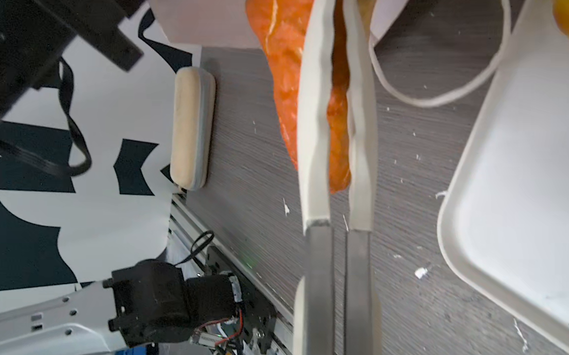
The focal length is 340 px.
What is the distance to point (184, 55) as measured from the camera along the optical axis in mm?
697

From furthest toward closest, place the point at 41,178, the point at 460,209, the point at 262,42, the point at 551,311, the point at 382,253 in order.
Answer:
the point at 41,178 > the point at 382,253 > the point at 460,209 > the point at 551,311 > the point at 262,42

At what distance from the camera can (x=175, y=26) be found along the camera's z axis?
0.238 meters

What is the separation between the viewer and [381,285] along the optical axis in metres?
0.275

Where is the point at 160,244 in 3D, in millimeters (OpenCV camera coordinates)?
(-255, 139, 750)

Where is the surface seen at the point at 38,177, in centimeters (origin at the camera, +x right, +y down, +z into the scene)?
(-39.5, 0.7, 62.8)

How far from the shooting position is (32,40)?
0.186 m

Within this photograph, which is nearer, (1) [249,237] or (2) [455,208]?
(2) [455,208]

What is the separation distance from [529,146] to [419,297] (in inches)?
5.03

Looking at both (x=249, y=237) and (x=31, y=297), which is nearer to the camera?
(x=249, y=237)

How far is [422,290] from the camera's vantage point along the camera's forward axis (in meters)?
0.241

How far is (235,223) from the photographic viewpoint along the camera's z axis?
0.504m

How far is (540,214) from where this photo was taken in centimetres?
17.7

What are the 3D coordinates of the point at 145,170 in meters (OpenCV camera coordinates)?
(-0.259, -0.007, 0.704)

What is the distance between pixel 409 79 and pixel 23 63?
0.778 ft

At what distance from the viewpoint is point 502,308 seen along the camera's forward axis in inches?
7.51

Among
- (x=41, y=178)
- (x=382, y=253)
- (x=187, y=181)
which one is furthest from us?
(x=41, y=178)

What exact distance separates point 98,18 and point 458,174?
21.0cm

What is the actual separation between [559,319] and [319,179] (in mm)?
180

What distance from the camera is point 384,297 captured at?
271mm

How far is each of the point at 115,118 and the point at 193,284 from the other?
357 millimetres

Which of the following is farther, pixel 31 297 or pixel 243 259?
pixel 31 297

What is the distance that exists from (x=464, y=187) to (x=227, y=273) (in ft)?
1.158
